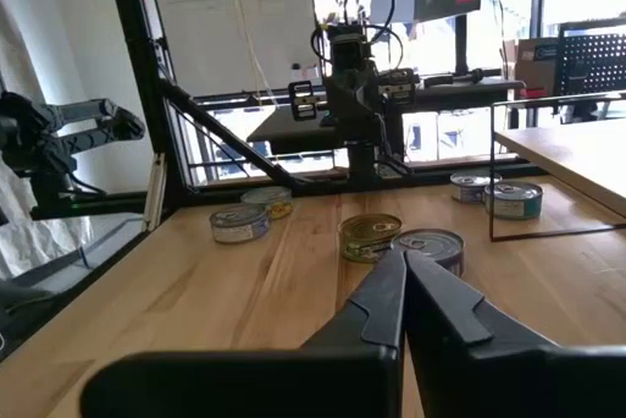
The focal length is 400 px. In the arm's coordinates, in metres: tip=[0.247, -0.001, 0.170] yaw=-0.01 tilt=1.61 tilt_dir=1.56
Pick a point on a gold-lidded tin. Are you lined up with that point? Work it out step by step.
Gold-lidded tin: pixel (369, 230)
Going straight down, the gripper lands: below the image
Gap right in the image ≈ -0.025 m
Gap up in the image ≈ 0.381 m
Image right, in the arm's axes = (cos(yaw), sin(yaw)) = (cos(-0.01), sin(-0.01)) = (1.000, -0.010)
Image up, in the arm's axes = (-sin(yaw), cos(yaw)) = (0.010, 1.000)
Move = gap right × image right + gap up × image up = -0.025 × (1.000, -0.010) + 0.381 × (0.010, 1.000) = (-0.021, 0.381) m
Target = tip + move = (0.247, -0.001) + (-0.021, 0.381) = (0.226, 0.380) m
Distance to move = √((-0.021)² + 0.381²) = 0.382 m
Lined up (within 0.02 m)? 0.382 ≥ 0.02, so no
